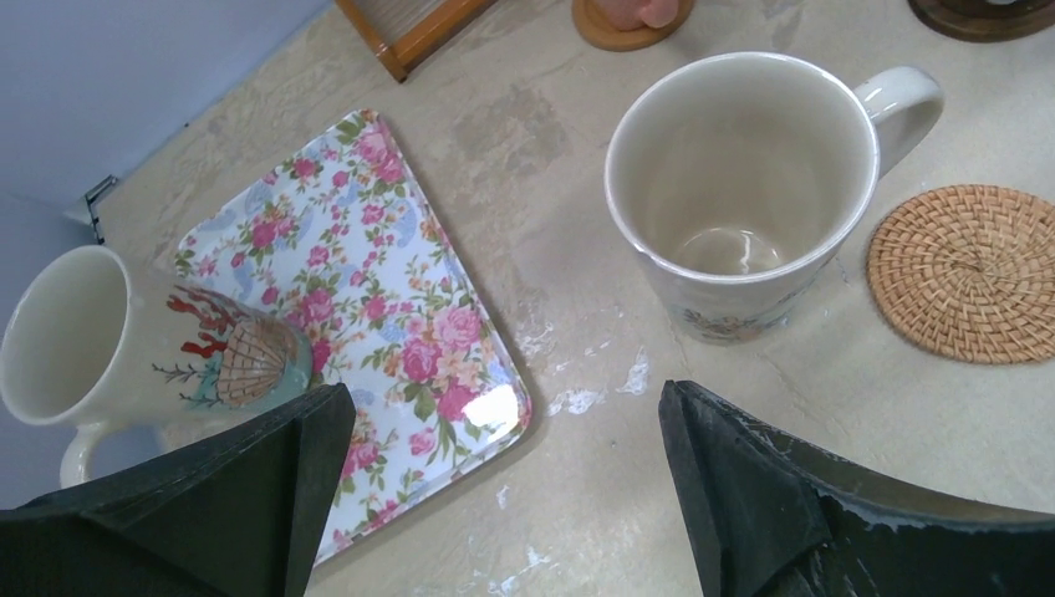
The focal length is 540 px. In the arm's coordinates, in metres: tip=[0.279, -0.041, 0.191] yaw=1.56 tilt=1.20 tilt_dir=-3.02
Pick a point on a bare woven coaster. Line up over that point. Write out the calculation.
Bare woven coaster: at (961, 251)
Spot straight below the gripper: (620, 447)
Gap right in the image ≈ 0.186 m
Gap up in the image ≈ 0.092 m
Image right, in the arm's axes = (cos(yaw), sin(yaw)) = (cos(1.56), sin(1.56)) = (0.011, 1.000)
Image up, in the arm's axes = (-sin(yaw), cos(yaw)) = (-1.000, 0.011)
Move = gap right · image right + gap up · image up = 0.186 · (0.011, 1.000) + 0.092 · (-1.000, 0.011) = (-0.090, 0.187) m
New position = tip + move = (0.279, -0.041) + (-0.090, 0.187) = (0.189, 0.146) m
Distance to move = √((-0.090)² + 0.187²) = 0.208 m
Lined up already (within 0.02 m)? 0.208 ≥ 0.02, so no
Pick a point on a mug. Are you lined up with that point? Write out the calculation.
Mug: at (753, 149)
Spot straight below the gripper: (620, 447)
Gap right in the image ≈ 0.084 m
Gap up in the image ≈ 0.120 m
Image right, in the arm's axes = (cos(yaw), sin(yaw)) = (cos(1.56), sin(1.56)) = (0.011, 1.000)
Image up, in the arm's axes = (-sin(yaw), cos(yaw)) = (-1.000, 0.011)
Move = gap right · image right + gap up · image up = 0.084 · (0.011, 1.000) + 0.120 · (-1.000, 0.011) = (-0.119, 0.085) m
New position = tip + move = (0.279, -0.041) + (-0.119, 0.085) = (0.160, 0.044) m
Distance to move = √((-0.119)² + 0.085²) = 0.146 m
Lined up (within 0.02 m)? 0.146 ≥ 0.02, so no
